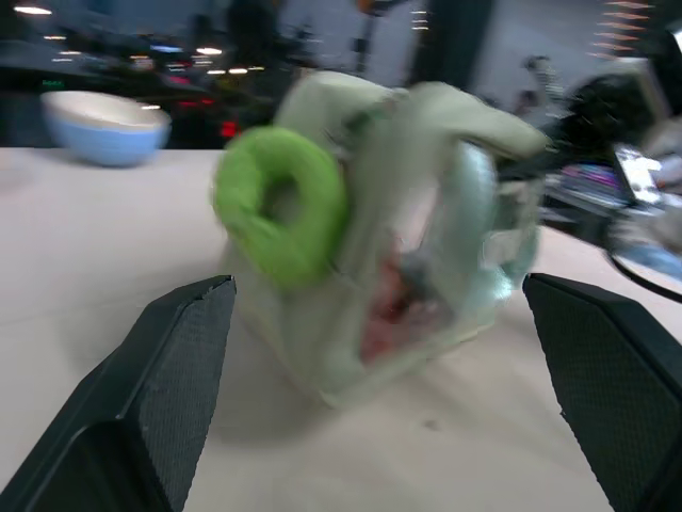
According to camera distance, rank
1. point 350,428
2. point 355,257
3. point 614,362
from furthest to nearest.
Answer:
point 350,428 → point 355,257 → point 614,362

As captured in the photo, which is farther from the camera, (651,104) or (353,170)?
(651,104)

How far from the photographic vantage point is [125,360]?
0.207 ft

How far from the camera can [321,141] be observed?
0.20 m

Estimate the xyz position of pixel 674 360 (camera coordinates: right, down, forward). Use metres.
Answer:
(0.050, 0.015, 0.062)

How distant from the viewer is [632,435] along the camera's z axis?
0.215 feet

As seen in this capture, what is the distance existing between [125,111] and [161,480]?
625 mm

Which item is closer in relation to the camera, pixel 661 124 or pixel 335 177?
pixel 335 177

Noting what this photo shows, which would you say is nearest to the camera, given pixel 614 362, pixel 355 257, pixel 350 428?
pixel 614 362

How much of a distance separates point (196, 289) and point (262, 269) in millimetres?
100

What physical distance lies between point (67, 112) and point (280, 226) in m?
0.43

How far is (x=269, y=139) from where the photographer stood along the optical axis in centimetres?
18.7

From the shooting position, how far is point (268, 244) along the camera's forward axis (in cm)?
17.9

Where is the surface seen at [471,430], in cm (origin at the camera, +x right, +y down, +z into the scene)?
(8.2, 10.9, 26.3)

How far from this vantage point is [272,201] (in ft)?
0.64

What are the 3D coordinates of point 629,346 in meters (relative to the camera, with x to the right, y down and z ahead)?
(0.046, 0.014, 0.066)

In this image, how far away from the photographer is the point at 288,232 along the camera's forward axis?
17.9 cm

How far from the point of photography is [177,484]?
0.220ft

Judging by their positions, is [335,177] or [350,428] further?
[350,428]

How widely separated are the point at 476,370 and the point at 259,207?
0.22 meters

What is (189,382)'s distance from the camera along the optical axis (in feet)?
0.24

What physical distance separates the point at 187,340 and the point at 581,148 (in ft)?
0.91

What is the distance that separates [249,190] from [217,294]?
0.349 ft
